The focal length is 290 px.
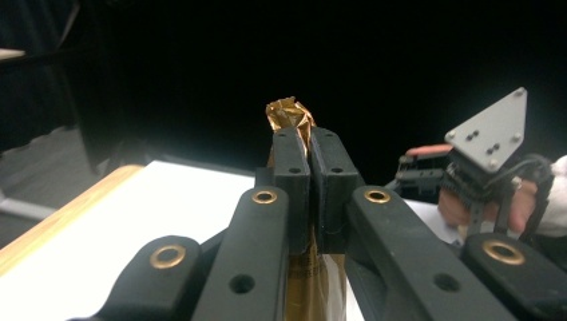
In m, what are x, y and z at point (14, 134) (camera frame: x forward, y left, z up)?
(1.958, 1.833, 0.179)

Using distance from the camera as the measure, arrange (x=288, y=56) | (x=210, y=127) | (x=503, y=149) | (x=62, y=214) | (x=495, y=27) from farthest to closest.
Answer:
(x=210, y=127) → (x=288, y=56) → (x=495, y=27) → (x=62, y=214) → (x=503, y=149)

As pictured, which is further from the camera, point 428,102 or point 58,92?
point 58,92

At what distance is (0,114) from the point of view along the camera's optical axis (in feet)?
6.143

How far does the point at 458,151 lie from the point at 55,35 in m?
2.651

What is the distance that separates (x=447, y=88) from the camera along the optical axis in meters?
0.970

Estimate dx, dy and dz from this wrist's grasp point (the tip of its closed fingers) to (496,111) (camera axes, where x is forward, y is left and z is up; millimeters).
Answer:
(173, -203, 43)

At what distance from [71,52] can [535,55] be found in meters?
1.604

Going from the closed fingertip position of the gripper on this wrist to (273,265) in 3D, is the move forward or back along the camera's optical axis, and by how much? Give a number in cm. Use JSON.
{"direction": "back", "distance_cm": 5.4}

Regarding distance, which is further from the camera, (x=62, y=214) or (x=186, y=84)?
(x=186, y=84)

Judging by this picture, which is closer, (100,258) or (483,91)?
(100,258)

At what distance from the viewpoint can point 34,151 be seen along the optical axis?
6.456ft

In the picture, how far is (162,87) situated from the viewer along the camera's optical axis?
4.367 ft

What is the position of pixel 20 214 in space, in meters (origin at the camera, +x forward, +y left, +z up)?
(1.405, 1.282, -0.263)

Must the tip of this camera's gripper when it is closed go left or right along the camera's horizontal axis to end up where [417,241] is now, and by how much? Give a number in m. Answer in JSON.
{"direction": "right", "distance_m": 0.023}

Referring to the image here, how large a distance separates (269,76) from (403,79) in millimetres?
500

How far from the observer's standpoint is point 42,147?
202.2 centimetres

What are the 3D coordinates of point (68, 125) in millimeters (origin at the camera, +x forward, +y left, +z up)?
(2331, 1739, 289)

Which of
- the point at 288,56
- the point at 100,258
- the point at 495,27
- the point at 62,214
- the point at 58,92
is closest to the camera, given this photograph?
the point at 100,258

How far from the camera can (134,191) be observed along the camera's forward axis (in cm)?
47.1

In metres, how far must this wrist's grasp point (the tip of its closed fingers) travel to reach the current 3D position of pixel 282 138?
0.006

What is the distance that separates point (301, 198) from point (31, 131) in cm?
269.3

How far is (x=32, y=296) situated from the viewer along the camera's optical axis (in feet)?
0.994

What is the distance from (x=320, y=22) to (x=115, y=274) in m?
0.974

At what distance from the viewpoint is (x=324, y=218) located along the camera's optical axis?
0.087 m

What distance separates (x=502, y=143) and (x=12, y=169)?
2.394 metres

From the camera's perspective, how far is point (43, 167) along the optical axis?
179.4cm
